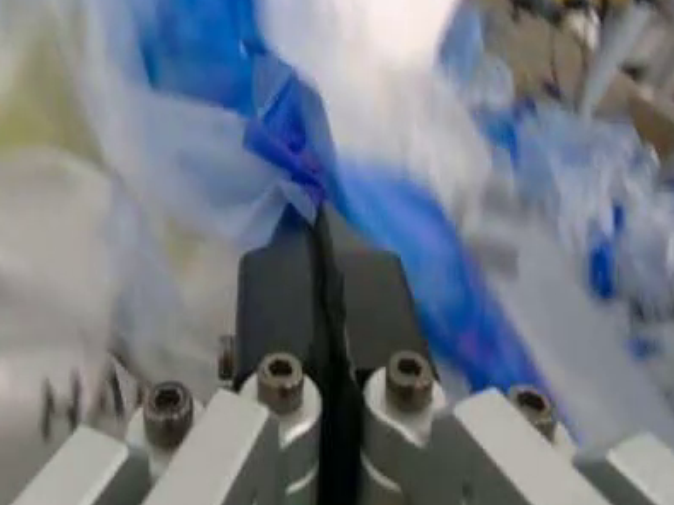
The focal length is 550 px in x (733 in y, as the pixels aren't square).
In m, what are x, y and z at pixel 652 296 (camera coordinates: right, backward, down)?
(0.515, -0.990, 0.052)

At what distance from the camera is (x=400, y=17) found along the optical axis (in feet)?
1.810

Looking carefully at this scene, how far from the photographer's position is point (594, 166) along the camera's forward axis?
37.70 inches

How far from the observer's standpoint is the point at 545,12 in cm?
357.3

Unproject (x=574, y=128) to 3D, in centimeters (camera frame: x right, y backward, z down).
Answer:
(38.3, -96.0, -15.3)

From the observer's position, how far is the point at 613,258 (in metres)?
1.009

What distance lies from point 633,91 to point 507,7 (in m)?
1.333

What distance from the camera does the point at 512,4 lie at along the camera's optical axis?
359.1 centimetres

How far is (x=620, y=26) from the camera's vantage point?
156.7 cm

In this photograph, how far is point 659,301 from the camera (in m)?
0.980

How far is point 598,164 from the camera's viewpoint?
961 millimetres

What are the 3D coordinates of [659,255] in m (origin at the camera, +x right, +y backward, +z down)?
(0.526, -0.989, 0.002)

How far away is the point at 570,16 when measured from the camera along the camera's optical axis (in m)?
3.486
